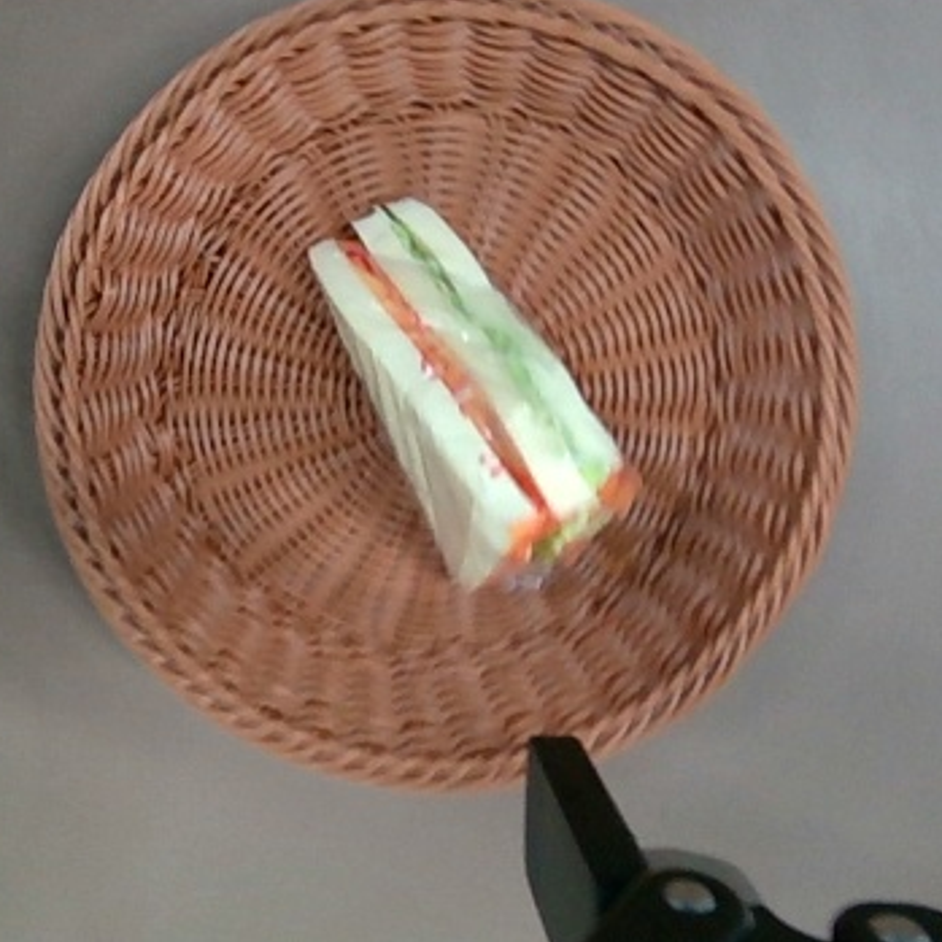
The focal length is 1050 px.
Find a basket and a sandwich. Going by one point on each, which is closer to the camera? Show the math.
Basket: pixel (236, 514), depth ≈ 42.3 cm
Sandwich: pixel (514, 471), depth ≈ 30.8 cm
Compare the depths: 30.8 < 42.3
Answer: sandwich
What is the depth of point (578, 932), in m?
0.118
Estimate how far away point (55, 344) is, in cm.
36.6
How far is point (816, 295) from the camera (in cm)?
36.3
